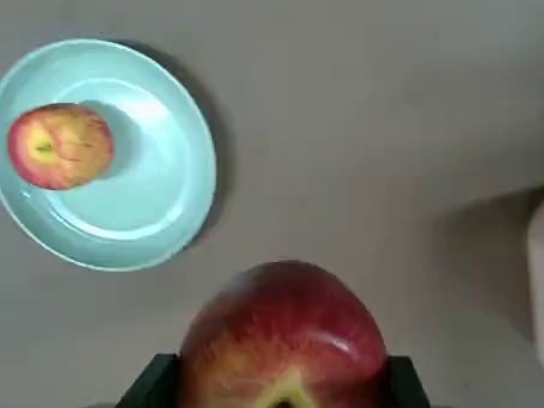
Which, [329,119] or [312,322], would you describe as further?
[329,119]

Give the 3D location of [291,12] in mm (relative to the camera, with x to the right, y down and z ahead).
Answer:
(16, -155, 380)

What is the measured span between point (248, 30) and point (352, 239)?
7.90 inches

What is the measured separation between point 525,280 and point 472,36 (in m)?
0.222

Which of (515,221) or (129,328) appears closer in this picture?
(515,221)

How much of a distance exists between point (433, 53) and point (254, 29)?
5.83 inches

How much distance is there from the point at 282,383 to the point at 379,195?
0.302 metres

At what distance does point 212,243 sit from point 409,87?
22.3 centimetres

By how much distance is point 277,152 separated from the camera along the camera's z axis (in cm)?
40.9

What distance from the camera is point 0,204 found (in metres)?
0.458

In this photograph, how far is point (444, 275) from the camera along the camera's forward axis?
41.7 centimetres

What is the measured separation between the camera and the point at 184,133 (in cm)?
40.5

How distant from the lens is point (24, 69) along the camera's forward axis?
398mm

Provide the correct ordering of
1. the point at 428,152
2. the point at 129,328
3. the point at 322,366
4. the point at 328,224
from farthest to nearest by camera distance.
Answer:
the point at 129,328, the point at 328,224, the point at 428,152, the point at 322,366

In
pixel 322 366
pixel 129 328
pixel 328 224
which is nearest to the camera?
pixel 322 366

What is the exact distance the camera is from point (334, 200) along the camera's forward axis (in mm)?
413

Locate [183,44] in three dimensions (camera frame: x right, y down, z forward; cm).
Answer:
(-7.3, -13.3, 39.8)

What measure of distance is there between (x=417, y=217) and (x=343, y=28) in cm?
17.3

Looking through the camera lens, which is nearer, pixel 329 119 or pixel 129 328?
pixel 329 119

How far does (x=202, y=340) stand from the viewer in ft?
0.449

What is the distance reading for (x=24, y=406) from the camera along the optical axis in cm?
51.3

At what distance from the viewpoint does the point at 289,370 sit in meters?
0.126

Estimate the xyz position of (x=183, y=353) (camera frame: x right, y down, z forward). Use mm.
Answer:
(-27, 46, 142)
